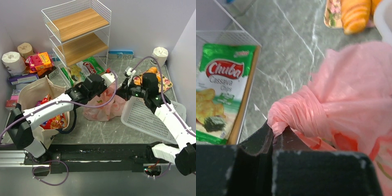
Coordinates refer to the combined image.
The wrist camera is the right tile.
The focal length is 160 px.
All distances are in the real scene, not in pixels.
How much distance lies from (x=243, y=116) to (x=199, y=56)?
0.915ft

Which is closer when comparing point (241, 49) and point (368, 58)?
point (368, 58)

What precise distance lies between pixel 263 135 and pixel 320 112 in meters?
0.040

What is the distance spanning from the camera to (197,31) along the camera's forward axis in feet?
1.522

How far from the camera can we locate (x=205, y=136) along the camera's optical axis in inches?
15.40

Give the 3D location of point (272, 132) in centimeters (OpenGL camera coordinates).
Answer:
(-1.3, -2.1, -10.0)

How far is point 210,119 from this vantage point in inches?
16.19

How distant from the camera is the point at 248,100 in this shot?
435 mm

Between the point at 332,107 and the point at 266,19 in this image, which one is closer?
the point at 332,107

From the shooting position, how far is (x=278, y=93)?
411mm

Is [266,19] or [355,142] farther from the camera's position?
[266,19]

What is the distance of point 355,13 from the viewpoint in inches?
13.04

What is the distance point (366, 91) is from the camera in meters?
0.109

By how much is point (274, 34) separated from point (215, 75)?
21.1 centimetres

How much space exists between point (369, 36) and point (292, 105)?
341 mm

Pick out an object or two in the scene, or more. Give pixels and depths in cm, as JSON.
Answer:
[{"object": "knot", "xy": [302, 111], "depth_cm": 10.9}, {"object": "bag", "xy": [277, 123], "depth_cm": 10.8}, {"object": "green Chuba chips packet", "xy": [215, 92], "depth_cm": 44.9}]

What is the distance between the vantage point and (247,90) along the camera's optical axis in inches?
16.98

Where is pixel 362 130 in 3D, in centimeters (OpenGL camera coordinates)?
(4.4, -2.1, -10.5)
